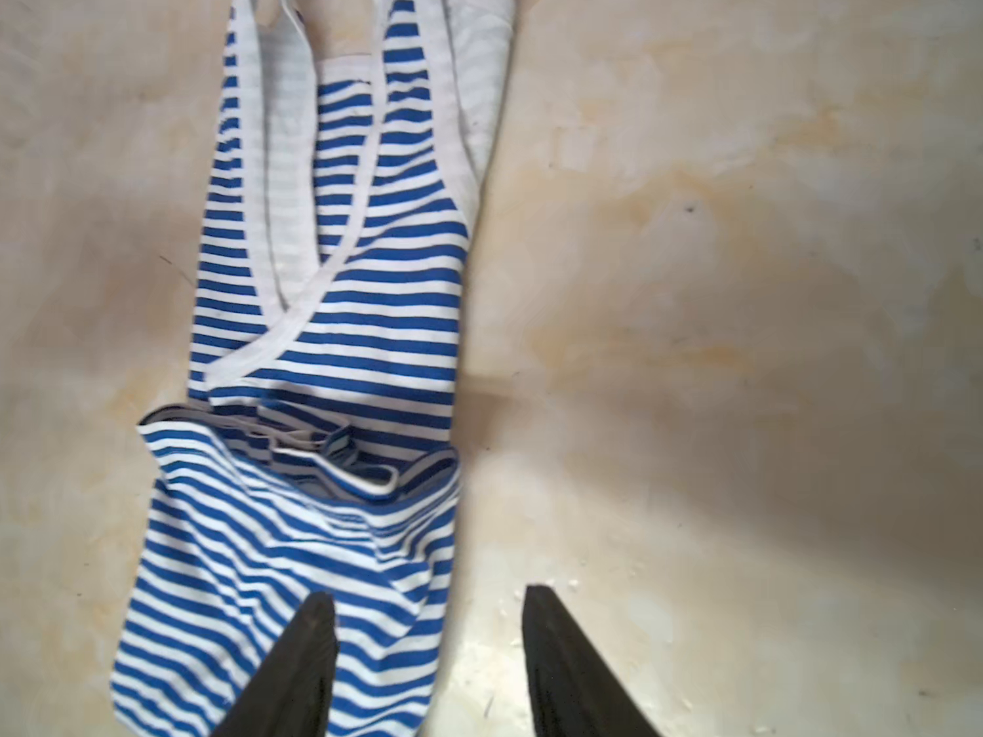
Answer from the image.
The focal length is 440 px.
How should I move, left or right, to get my gripper in line with the striped cloth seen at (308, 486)?
Answer:
left
Tell me whether the jaws would still fall short of the striped cloth once pushed 20 cm along their axis. Answer yes or no.
Answer:
No.
